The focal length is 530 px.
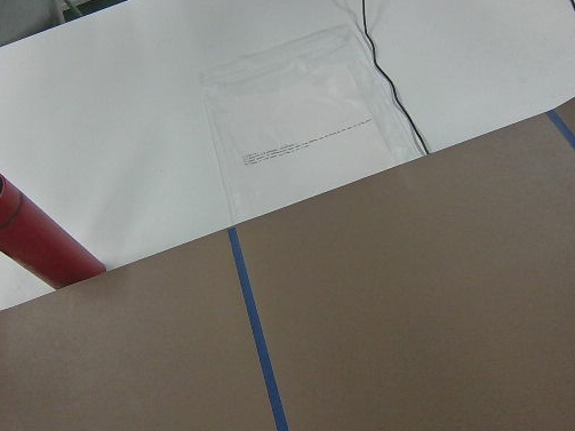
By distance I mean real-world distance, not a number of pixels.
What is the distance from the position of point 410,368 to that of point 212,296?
8.73 inches

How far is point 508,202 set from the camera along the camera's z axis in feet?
1.864

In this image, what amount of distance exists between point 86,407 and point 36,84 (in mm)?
697

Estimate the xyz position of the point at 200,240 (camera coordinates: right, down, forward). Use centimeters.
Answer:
(-10.1, 2.9, 62.4)

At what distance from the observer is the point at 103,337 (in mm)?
586

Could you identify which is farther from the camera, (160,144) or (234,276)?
(160,144)

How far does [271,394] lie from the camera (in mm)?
518

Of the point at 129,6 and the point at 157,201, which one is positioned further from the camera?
the point at 129,6

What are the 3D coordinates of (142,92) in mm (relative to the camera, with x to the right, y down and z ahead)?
(-256, -218, 940)

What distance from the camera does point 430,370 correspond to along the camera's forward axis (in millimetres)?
498

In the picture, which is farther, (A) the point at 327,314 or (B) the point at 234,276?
(B) the point at 234,276

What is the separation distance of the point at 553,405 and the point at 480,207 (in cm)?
20.7

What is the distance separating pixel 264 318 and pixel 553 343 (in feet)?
0.914

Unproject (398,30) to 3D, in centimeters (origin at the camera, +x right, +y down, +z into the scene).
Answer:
(18.8, -31.4, 88.9)

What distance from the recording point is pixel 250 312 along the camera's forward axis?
566 millimetres

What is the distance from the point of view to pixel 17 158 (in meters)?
0.916

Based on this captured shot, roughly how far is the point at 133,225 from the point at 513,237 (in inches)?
20.60

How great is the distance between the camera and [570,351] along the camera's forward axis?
481mm

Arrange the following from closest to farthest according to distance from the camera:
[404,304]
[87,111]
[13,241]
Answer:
[404,304]
[13,241]
[87,111]

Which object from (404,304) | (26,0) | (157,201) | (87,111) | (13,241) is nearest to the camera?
(404,304)

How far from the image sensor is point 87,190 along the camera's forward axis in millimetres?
847

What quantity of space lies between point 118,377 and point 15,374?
122mm

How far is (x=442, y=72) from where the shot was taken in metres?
0.821
